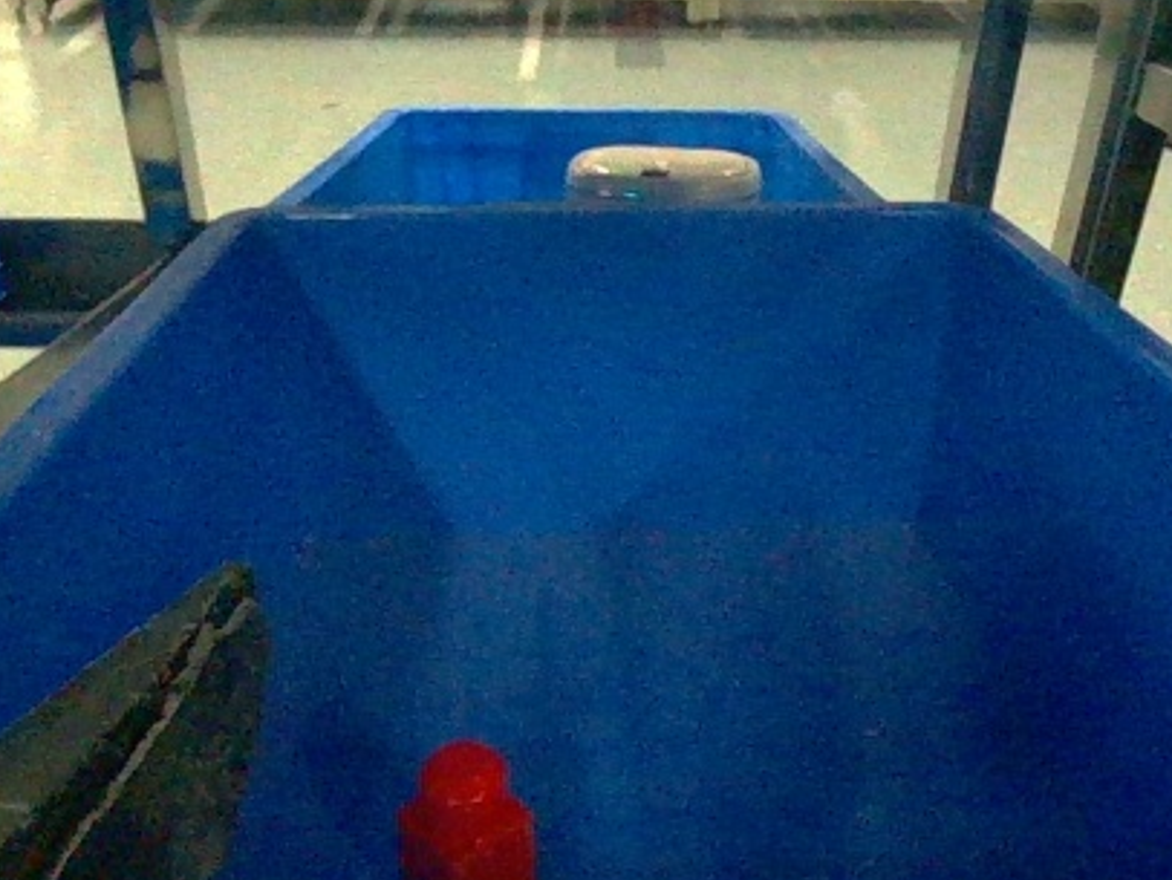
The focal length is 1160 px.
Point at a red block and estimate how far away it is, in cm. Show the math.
Location: (471, 843)
Endpoints: (403, 874), (529, 811)
Size in the image = √((529 − 403)² + (874 − 811)²) = 141 px
Real size ≈ 4.5 cm
Depth = focal length × real size / size in the image = 1160 × 4.5 / 141 = 37.0 cm
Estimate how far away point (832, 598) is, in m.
0.539
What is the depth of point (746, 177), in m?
0.792
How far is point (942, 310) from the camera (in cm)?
55.7
